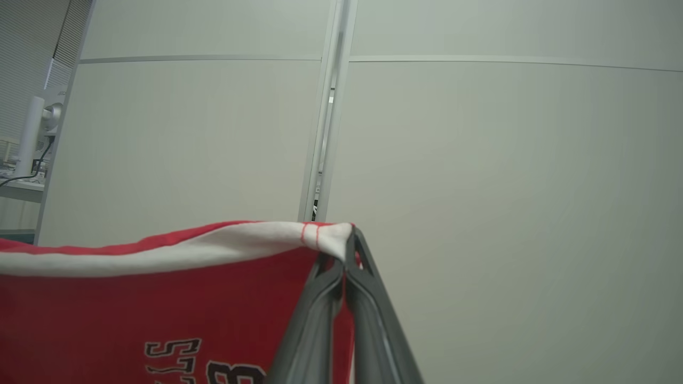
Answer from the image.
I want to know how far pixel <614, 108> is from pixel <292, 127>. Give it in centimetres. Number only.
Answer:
62.5
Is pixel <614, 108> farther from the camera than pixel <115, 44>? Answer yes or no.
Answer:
No.
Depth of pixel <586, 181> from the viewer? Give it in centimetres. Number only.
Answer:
46.6
